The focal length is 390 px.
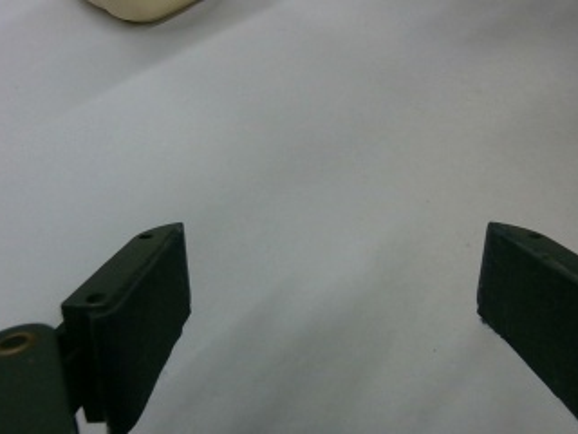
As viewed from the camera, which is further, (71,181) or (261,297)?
(71,181)

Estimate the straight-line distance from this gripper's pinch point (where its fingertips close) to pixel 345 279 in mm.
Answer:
32

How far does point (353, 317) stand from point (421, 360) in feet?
0.084

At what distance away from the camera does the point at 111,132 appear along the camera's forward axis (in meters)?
0.180

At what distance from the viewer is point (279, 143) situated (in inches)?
6.96

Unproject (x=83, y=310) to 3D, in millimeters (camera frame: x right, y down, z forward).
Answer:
(-33, 15, 63)

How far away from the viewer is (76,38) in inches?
8.64

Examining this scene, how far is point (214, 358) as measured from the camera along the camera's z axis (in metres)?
0.125

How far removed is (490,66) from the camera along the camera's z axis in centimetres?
20.9

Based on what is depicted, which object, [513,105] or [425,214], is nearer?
[425,214]

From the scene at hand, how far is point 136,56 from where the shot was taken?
21.1 cm

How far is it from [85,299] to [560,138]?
0.204 meters

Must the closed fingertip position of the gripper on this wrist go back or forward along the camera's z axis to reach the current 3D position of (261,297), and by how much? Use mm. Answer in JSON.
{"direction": "forward", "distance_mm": 23}

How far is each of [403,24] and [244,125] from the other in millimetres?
124

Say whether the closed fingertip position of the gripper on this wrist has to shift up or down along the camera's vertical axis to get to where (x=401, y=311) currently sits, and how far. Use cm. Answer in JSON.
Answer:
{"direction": "down", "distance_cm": 2.5}

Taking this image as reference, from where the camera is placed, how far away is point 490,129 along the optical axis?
0.182 meters

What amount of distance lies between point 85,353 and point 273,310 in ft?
0.247

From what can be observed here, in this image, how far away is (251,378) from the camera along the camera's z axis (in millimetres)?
122

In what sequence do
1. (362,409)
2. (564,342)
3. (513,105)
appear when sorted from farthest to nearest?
1. (513,105)
2. (362,409)
3. (564,342)

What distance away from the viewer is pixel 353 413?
0.116m

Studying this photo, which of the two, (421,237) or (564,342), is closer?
(564,342)

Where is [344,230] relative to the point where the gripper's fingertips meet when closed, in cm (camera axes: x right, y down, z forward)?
(0.8, -0.2, 3.8)

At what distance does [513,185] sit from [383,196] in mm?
57

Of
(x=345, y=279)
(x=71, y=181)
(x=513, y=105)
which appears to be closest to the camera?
(x=345, y=279)

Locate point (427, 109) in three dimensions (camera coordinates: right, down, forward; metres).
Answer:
(0.068, -0.053, 0.190)

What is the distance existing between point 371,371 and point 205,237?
0.076m

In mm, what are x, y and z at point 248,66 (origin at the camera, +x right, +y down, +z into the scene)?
(-21, -80, 208)
